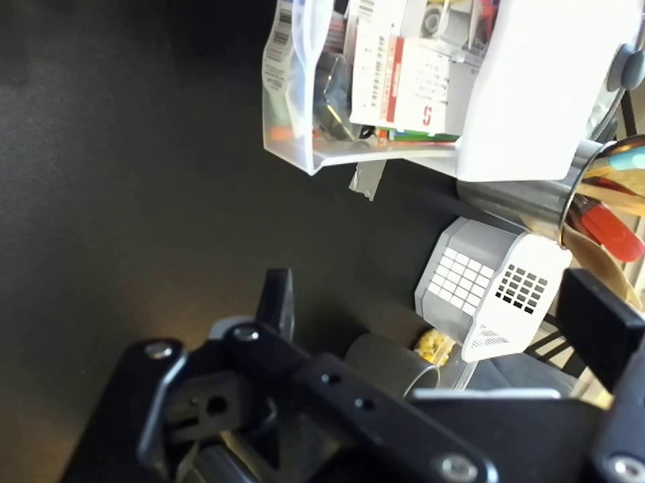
[request] How far is it from the surface at (x=547, y=202) over to the surface at (x=458, y=176)? In millimeters, please. Reply in plain English.
[reply] I get 282 mm.
[request] Tell me the distance from the camera to the surface at (x=458, y=176). In millimeters, please. Reply in plain English.
[reply] I'd say 335 mm.
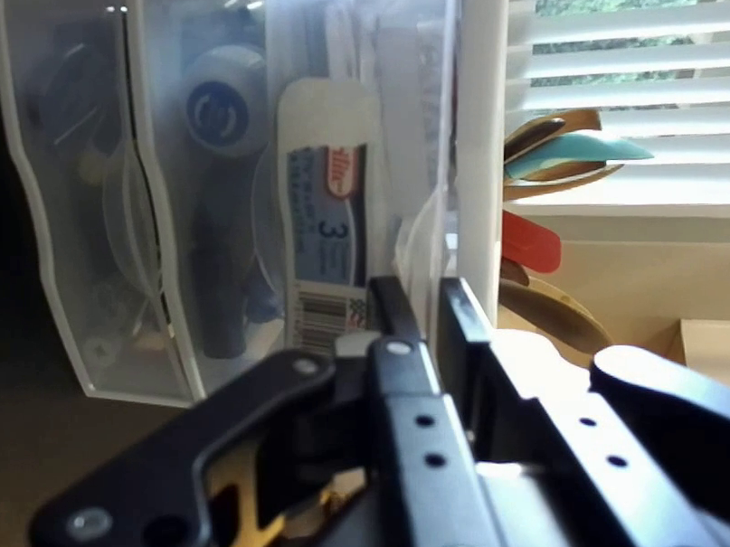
[request] How far is it from the surface at (x=706, y=76) over to the surface at (x=457, y=446)? In millimeters, please. Reply in plain English.
[reply] I get 1301 mm.
[request] Tell me the distance from the camera to the surface at (x=706, y=76). In millimeters, please. Reply in plain English.
[reply] I'd say 1204 mm.
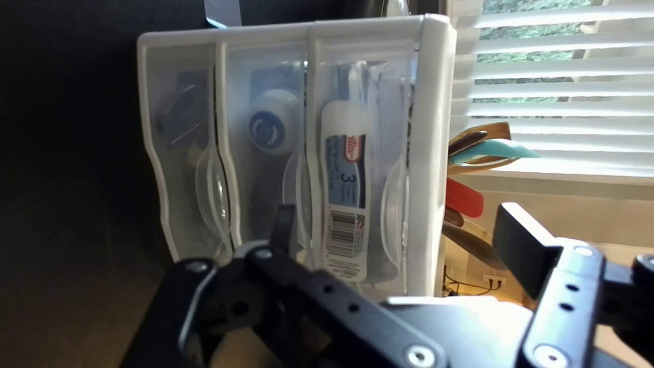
[request] How far is it from the surface at (x=494, y=72) over to the surface at (x=380, y=226)? In millimeters, please. Reply in plain English.
[reply] I get 1070 mm.
[request] Tell me the distance from the camera to the surface at (x=380, y=226). In millimeters, please. Reply in plain English.
[reply] I'd say 192 mm.
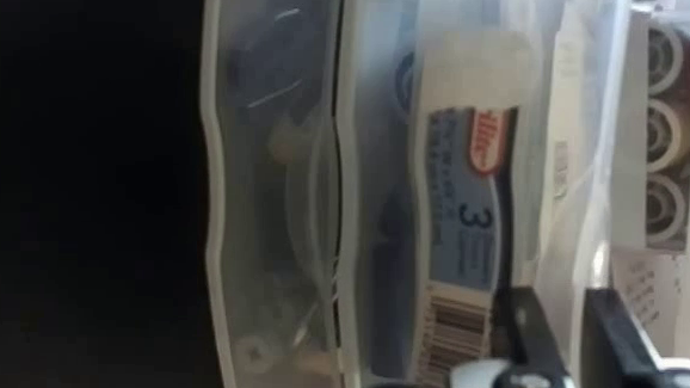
[request] How far is it from the surface at (x=141, y=69) over to the surface at (x=654, y=118)? In millimeters, please. Reply in plain English.
[reply] I get 156 mm.
[request] Tell me the distance from the camera to the surface at (x=202, y=36). In millimeters, please. Reply in plain English.
[reply] I'd say 304 mm.
